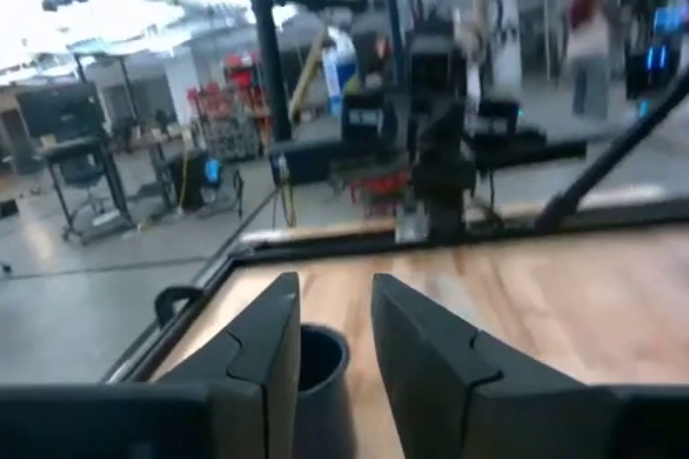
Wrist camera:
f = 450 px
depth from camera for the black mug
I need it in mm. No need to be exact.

~315 mm

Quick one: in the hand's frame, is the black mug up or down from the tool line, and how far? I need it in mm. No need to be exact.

188 mm down

